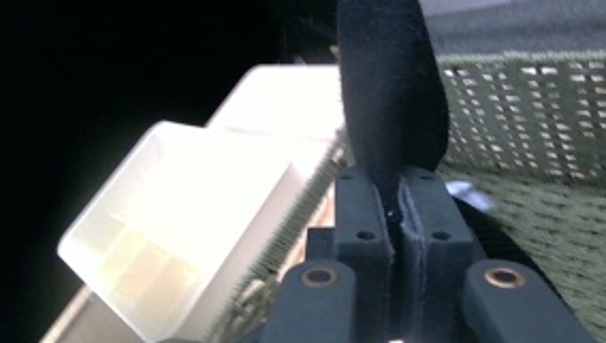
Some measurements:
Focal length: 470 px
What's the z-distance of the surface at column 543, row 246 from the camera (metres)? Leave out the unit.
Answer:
0.298
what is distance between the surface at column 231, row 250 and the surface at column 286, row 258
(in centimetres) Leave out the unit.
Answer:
8.9
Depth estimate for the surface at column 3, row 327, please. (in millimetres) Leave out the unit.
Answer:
1274
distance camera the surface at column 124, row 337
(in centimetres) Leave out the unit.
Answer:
51.4
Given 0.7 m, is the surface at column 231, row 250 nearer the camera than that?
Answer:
Yes
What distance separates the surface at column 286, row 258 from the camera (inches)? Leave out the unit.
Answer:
11.7
